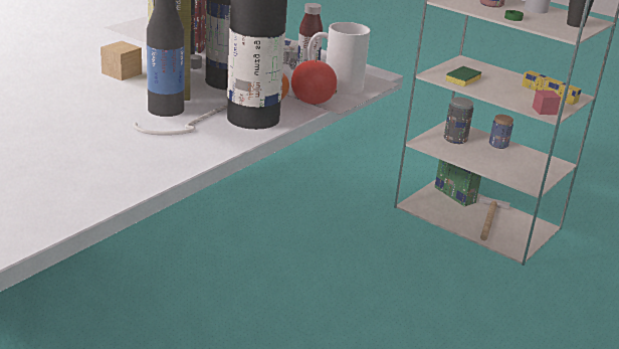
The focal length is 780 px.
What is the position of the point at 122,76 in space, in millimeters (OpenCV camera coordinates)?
(-334, -174, 1391)

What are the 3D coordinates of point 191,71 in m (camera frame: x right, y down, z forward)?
(-0.221, -0.192, 1.459)

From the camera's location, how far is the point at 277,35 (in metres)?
1.20

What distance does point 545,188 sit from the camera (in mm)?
2495

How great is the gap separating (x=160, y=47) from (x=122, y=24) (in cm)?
49.0

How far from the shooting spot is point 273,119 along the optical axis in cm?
126.9

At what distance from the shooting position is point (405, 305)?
91.72 inches

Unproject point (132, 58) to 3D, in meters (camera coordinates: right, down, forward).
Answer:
(-0.318, -0.207, 1.397)

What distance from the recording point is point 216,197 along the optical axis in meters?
2.80

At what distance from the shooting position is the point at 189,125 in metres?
1.24

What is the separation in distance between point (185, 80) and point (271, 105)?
6.78 inches

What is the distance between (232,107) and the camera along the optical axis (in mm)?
1257

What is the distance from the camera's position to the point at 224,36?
1.34 meters

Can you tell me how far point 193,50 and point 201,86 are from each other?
12.8 centimetres

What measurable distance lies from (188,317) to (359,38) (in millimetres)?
1139

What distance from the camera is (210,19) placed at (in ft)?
4.41
